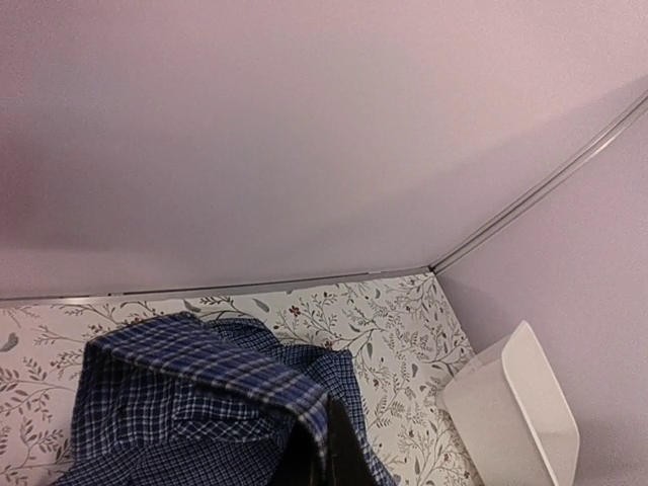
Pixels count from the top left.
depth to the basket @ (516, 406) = 17.9 inches
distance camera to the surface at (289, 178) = 12.5 inches
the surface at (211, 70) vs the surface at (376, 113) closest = the surface at (211, 70)
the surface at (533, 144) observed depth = 19.3 inches
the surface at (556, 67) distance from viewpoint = 12.4 inches
